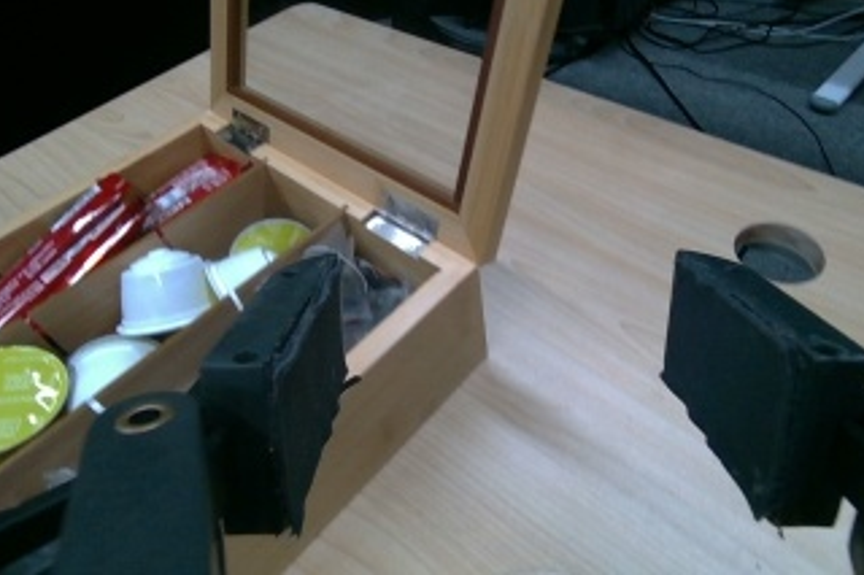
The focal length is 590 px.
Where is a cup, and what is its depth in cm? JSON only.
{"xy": [166, 295], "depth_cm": 27.7}
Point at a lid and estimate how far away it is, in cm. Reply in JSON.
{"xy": [298, 68], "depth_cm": 39.2}
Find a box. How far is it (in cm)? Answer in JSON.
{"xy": [333, 174], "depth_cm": 31.3}
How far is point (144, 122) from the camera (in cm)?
51.1
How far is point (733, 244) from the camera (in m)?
0.358
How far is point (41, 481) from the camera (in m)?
0.228
